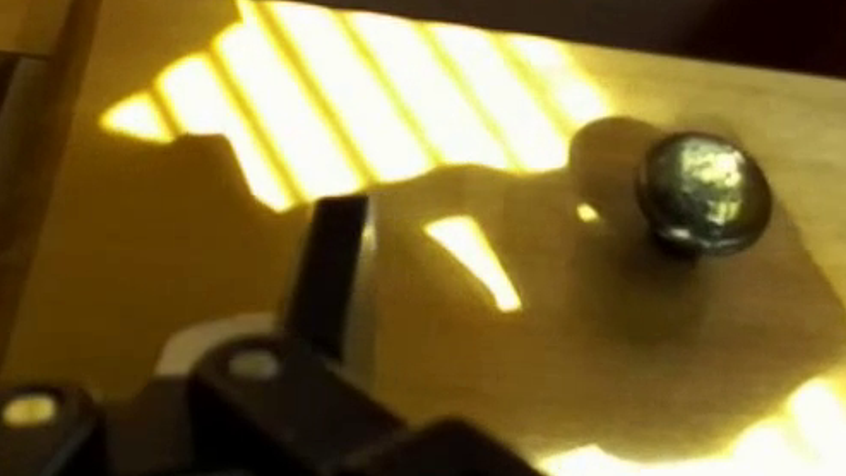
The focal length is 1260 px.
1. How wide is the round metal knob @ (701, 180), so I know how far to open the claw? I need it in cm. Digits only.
2.2
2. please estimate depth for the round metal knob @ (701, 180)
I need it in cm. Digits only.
20.1
